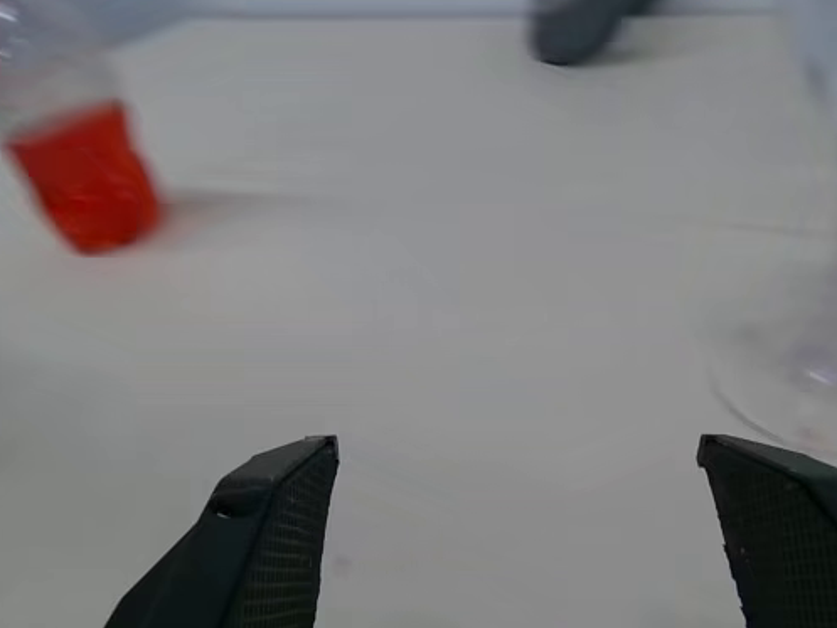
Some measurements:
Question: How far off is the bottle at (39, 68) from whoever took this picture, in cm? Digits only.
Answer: 30.9

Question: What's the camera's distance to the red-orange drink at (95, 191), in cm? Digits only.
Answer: 34.6

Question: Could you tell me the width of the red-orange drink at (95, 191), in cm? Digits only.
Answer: 5.7

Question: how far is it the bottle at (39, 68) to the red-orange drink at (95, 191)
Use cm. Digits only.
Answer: 6.1

